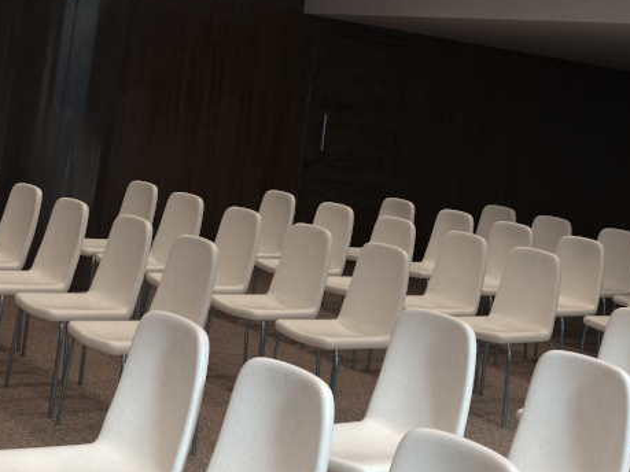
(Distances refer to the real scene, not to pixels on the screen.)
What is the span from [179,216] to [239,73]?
407cm

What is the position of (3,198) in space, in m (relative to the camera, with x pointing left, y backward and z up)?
(2.28, -8.82, 0.26)

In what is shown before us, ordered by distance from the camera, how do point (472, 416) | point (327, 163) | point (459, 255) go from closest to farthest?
1. point (472, 416)
2. point (459, 255)
3. point (327, 163)

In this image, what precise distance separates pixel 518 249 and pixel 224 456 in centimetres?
421

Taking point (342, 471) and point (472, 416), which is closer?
point (342, 471)

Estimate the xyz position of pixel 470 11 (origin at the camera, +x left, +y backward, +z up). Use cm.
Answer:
(-135, -1034, 192)

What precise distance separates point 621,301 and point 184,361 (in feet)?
19.4

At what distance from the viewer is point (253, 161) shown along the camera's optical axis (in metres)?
12.0

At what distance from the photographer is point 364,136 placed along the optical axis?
12.9 metres

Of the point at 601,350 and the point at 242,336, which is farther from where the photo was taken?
the point at 242,336

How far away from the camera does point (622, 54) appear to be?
41.2 feet

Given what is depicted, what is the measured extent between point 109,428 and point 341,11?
8.31 meters

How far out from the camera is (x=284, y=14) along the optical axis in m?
11.9

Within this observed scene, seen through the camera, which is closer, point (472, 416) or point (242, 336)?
point (472, 416)

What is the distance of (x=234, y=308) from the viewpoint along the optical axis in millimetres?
6550

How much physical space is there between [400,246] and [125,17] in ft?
8.90

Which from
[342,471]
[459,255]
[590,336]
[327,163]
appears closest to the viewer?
[342,471]

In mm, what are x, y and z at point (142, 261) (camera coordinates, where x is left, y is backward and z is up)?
(845, -5982, -121)

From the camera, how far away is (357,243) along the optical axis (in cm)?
1308

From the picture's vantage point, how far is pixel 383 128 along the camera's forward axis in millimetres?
13037

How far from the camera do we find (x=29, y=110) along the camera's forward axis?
8.66 meters

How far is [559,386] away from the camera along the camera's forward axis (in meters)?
4.07

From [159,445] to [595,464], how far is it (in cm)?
133
